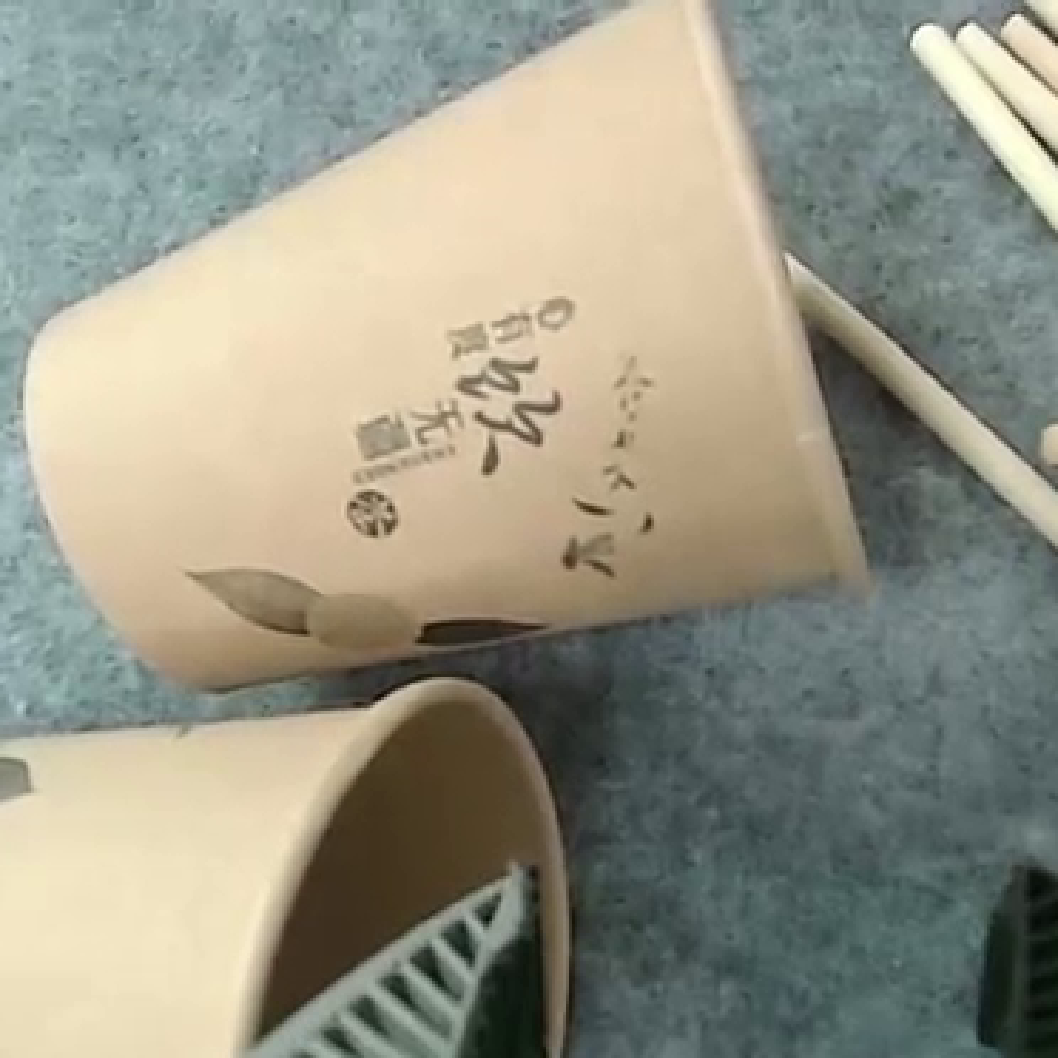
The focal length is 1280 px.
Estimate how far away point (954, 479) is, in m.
0.18
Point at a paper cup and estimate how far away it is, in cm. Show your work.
Location: (484, 391)
Opposite edges: (351, 157), (485, 642)
Size in pixels = sqrt((485 - 351)**2 + (642 - 157)**2) = 503 px
True size ~ 5.1 cm
Depth = focal length * true size / size in pixels = 1280 * 5.1 / 503 = 13.0 cm
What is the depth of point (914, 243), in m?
0.19
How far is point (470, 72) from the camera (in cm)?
20.1
